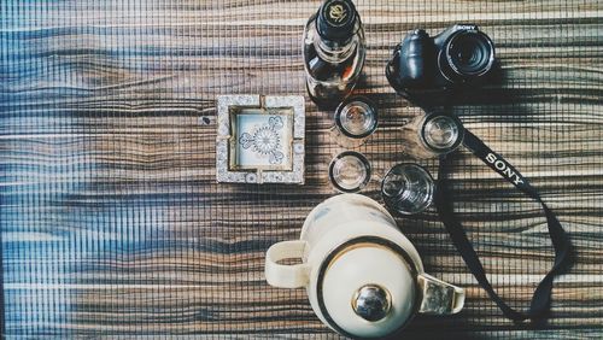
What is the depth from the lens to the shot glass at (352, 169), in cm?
90.8
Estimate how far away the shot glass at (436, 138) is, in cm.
85.6
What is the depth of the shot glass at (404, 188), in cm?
91.9
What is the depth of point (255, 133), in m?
0.88
